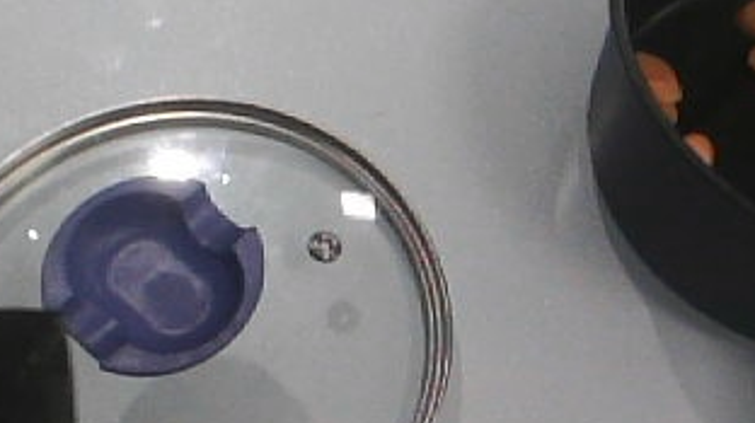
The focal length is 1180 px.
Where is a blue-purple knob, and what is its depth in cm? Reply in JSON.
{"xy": [151, 276], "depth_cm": 33.8}
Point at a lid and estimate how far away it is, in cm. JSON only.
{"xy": [243, 284], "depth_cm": 33.2}
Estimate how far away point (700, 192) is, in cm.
32.7
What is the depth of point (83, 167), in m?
0.411
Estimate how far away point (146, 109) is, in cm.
41.7
